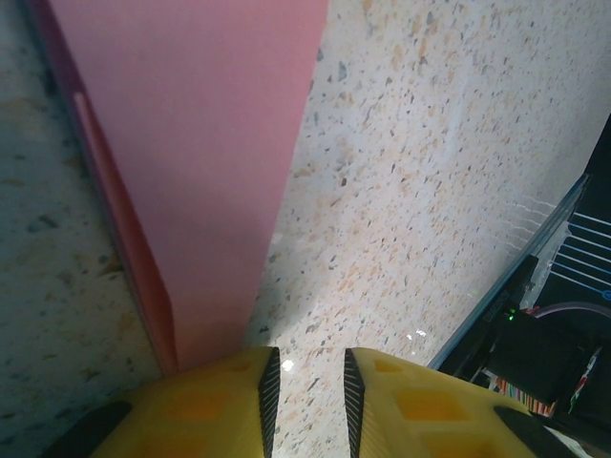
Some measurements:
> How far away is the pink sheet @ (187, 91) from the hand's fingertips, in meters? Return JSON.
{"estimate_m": 0.070}
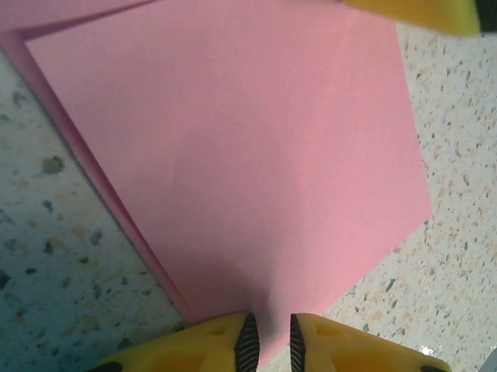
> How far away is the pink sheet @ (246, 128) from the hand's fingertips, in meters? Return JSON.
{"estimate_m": 0.055}
